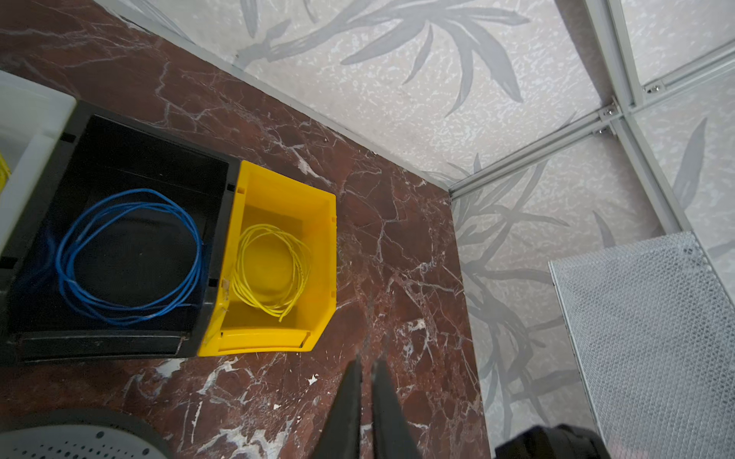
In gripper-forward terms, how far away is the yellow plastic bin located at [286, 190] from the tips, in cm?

Around 23.6 centimetres

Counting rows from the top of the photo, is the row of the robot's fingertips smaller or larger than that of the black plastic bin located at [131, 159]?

Larger

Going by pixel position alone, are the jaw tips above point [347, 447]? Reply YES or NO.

YES

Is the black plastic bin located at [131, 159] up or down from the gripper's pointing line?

Up

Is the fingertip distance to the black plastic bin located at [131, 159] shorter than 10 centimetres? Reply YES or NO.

NO

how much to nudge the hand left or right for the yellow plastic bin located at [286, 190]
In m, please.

Left 0.092 metres

